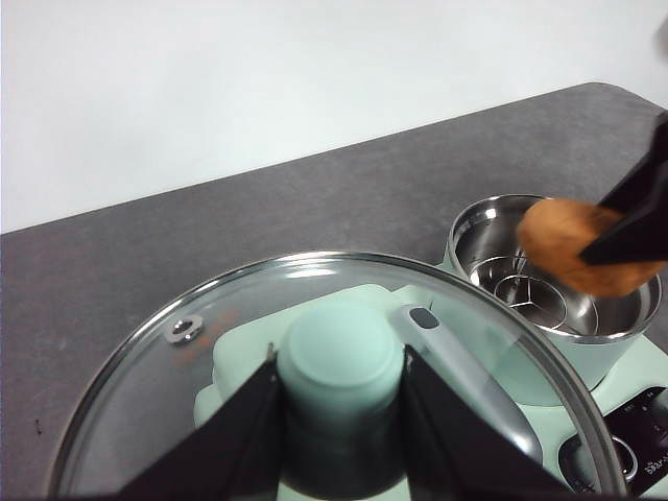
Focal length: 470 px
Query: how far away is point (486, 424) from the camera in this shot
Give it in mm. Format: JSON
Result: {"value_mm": 83}
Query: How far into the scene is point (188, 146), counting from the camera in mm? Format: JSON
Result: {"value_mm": 619}
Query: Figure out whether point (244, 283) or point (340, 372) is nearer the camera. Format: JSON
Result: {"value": "point (340, 372)"}
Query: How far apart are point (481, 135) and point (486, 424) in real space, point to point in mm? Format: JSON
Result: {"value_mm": 754}
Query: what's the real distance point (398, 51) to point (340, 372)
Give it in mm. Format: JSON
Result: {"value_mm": 663}
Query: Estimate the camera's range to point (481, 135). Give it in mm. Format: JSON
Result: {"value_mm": 775}
